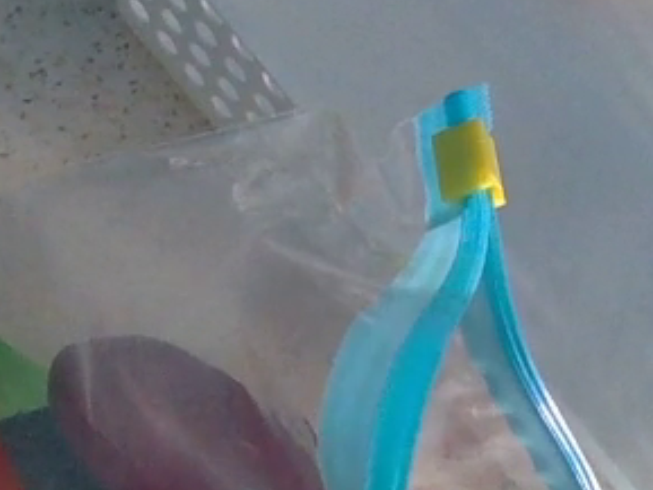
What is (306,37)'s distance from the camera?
14.28 inches

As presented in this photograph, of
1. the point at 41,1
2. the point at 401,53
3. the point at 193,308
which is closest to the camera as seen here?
the point at 193,308

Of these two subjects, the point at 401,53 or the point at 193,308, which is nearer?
the point at 193,308

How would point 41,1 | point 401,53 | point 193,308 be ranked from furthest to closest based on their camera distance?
point 401,53
point 41,1
point 193,308

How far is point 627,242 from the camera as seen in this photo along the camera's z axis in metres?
0.38

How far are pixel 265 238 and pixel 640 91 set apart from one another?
199 millimetres

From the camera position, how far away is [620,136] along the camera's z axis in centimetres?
39.7

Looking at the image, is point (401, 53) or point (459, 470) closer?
point (459, 470)

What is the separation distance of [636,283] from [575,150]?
64mm

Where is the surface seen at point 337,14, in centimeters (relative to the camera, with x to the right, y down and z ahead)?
(0.5, -9.3, 37.0)

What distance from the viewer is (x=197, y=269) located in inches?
12.63

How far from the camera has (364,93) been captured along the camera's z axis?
1.193 feet

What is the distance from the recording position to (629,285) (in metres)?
0.38

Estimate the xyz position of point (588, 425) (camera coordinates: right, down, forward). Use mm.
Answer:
(108, 74, 352)

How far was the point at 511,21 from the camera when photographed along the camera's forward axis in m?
0.40

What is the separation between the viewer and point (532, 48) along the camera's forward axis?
0.40m

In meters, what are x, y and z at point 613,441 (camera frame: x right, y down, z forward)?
(0.120, 0.082, 0.354)

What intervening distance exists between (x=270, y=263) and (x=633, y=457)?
6.82 inches

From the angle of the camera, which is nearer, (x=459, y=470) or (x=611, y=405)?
(x=459, y=470)

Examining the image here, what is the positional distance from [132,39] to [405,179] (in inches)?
4.55

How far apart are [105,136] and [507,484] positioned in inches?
7.92

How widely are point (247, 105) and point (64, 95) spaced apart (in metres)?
0.08

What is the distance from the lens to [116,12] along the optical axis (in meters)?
0.35
